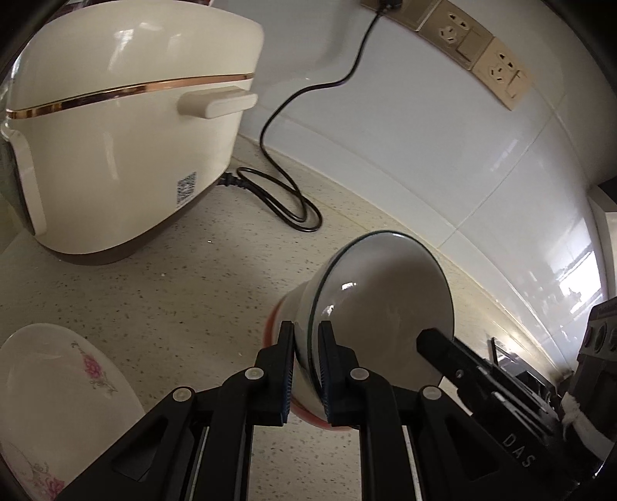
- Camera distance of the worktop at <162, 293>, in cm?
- 18.1 centimetres
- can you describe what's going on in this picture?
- a black two-fingered gripper is at the rim of a pale bowl with a dark edge, which is tilted on a speckled counter. a cream appliance with a black power cord stands behind it, and a white dish with pink flowers is off to the left. the wall at the back is covered in shiny white tiles with some power sockets on it.
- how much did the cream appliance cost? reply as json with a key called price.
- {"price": "can't tell from the photo"}
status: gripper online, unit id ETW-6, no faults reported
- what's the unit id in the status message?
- it's ETW-6
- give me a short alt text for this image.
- a black robotic gripper handles a bowl on a speckled kitchen counter.
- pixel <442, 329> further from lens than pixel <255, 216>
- no
